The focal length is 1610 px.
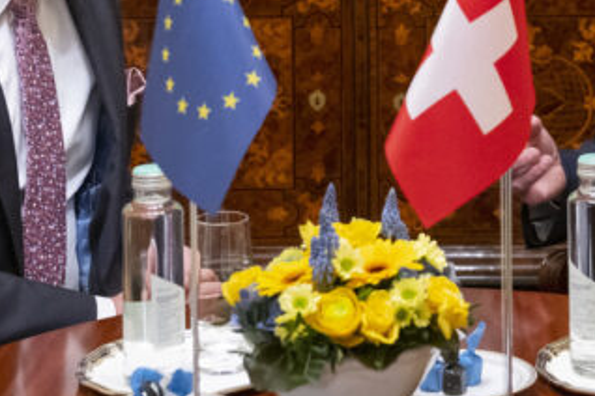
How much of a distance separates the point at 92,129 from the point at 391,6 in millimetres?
1921

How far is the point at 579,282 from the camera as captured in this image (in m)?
1.57

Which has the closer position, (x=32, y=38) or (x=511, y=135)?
(x=511, y=135)

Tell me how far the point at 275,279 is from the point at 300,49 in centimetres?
293

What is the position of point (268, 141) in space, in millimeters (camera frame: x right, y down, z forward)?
(-76, -150, 4227)

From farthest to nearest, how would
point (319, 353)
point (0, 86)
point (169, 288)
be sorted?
point (0, 86) > point (169, 288) > point (319, 353)

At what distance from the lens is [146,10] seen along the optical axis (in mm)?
4148

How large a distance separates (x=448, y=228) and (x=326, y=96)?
476 mm

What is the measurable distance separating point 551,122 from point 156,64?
288 centimetres

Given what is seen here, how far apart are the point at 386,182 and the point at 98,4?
1930 mm

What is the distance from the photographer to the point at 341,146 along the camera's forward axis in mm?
4232

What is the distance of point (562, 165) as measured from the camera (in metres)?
2.30

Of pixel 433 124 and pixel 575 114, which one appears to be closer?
pixel 433 124

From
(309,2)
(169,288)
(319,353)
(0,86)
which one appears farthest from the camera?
(309,2)

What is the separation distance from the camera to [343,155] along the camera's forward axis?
13.9 feet

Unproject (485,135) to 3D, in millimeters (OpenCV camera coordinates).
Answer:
(160, -53, 1366)

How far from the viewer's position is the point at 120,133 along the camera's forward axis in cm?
233

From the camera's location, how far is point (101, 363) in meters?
1.69

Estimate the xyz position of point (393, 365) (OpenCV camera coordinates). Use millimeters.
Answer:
(77, 134, 1288)

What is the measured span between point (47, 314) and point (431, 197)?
0.74 m

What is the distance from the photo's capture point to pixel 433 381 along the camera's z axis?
61.4 inches

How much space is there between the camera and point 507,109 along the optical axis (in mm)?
1367
